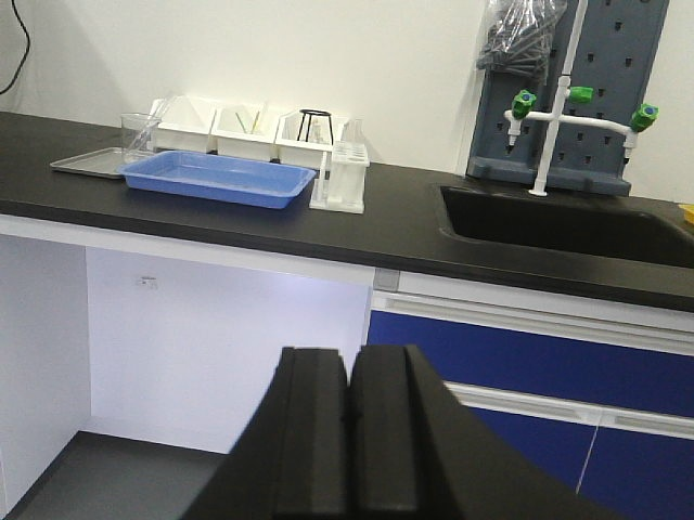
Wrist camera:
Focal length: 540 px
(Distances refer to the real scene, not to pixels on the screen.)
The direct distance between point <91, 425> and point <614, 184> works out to 1.48 m.
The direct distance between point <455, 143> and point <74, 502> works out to 1.29 m.
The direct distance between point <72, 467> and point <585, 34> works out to 1.64 m.
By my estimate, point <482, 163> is 1.39 m from the camera.
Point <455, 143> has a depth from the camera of 1.47 m.
